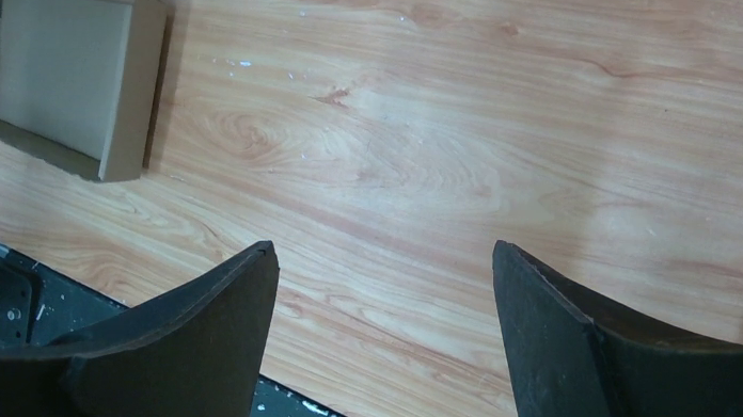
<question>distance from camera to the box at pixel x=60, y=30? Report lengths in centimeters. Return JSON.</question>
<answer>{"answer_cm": 37.9}</answer>
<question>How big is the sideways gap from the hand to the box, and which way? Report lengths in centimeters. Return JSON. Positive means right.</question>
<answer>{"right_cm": -26.6}</answer>
